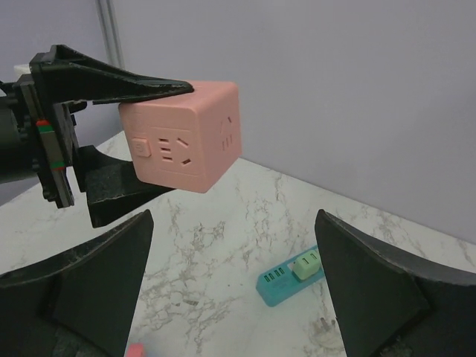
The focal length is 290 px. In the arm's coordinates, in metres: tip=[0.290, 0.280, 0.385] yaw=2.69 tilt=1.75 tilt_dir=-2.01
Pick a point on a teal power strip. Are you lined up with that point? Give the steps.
Teal power strip: at (286, 280)
Going straight down, the gripper lands: below the image
Error right in the image ≈ 0.107 m
Error up in the image ≈ 0.175 m
Image right, in the arm's axes = (cos(yaw), sin(yaw)) = (cos(2.69), sin(2.69)) = (-0.900, 0.436)
Image up, in the arm's axes = (-sin(yaw), cos(yaw)) = (-0.436, -0.900)
Move = error right × image right + error up × image up = 0.107 × (-0.900, 0.436) + 0.175 × (-0.436, -0.900) = (-0.173, -0.111) m
New position = tip + move = (0.290, 0.280) + (-0.173, -0.111) = (0.117, 0.169) m
Length of the move = √((-0.173)² + (-0.111)²) = 0.206 m
Lined up (within 0.02 m)? 0.206 ≥ 0.02, so no
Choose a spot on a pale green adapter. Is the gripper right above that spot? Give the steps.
Pale green adapter: at (306, 265)
Going straight down, the gripper lands: below the image
Error right in the image ≈ 0.131 m
Error up in the image ≈ 0.176 m
Image right, in the arm's axes = (cos(yaw), sin(yaw)) = (cos(2.69), sin(2.69)) = (-0.900, 0.436)
Image up, in the arm's axes = (-sin(yaw), cos(yaw)) = (-0.436, -0.900)
Move = error right × image right + error up × image up = 0.131 × (-0.900, 0.436) + 0.176 × (-0.436, -0.900) = (-0.195, -0.101) m
New position = tip + move = (0.290, 0.280) + (-0.195, -0.101) = (0.095, 0.179) m
Length of the move = √((-0.195)² + (-0.101)²) = 0.220 m
Lined up (within 0.02 m)? 0.220 ≥ 0.02, so no
